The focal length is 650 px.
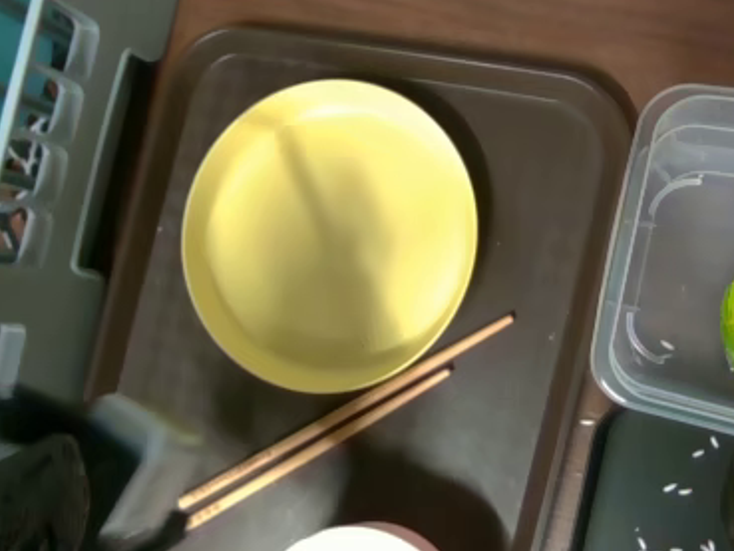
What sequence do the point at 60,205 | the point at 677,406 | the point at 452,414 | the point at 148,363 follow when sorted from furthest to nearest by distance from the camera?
the point at 148,363
the point at 60,205
the point at 452,414
the point at 677,406

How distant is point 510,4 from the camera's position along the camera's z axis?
14.96 inches

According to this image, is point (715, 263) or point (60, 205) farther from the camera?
point (60, 205)

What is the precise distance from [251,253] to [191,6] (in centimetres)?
18.3

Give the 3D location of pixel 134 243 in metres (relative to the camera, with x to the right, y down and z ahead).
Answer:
(-0.157, -0.022, 0.445)

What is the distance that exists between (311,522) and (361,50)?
0.962 feet

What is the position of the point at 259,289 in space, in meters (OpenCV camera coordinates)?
(-0.068, 0.009, 0.415)

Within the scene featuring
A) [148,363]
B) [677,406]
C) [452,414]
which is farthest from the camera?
[148,363]

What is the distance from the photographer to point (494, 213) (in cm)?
37.3

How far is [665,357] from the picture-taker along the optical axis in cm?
33.9

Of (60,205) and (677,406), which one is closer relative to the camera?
(677,406)

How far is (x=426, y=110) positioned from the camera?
391mm

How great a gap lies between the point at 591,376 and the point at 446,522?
117 millimetres

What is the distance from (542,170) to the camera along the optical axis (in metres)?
0.366

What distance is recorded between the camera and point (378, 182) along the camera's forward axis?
1.294ft

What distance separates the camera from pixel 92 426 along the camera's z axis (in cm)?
25.6

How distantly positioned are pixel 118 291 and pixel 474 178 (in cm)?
25.1

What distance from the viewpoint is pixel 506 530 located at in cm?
35.8

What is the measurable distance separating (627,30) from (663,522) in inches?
10.68

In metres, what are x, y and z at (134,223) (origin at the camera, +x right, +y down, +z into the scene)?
(-0.158, -0.036, 0.446)

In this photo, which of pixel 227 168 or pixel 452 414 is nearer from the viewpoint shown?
pixel 452 414

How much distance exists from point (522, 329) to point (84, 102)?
29.9 cm

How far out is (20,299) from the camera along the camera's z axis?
391 mm
